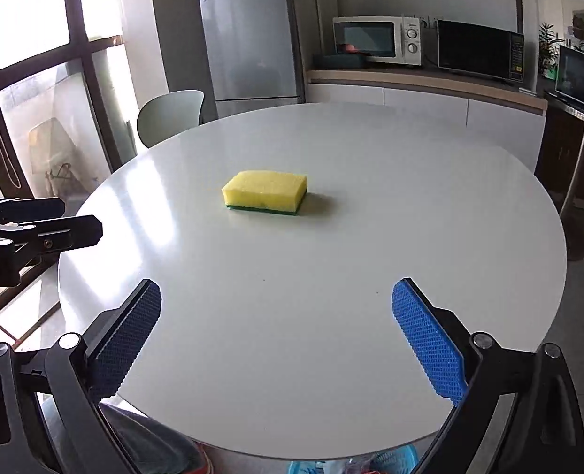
1. quick check: pixel [484, 188] or pixel [338, 370] closer to cam?
pixel [338, 370]
2. Depth-wise, pixel [276, 178] or pixel [316, 109]: which comes first?
pixel [276, 178]
3. How far off is pixel [107, 235] from whoever took this picture? In cm, please. Number only.
32.4
4. What is the distance between pixel [107, 235] and pixel [338, 370], measured point to point? In cm, please. Number only.
32.1
5. How far from the camera would you say pixel [34, 245] is? In cm, please. Number only.
9.8
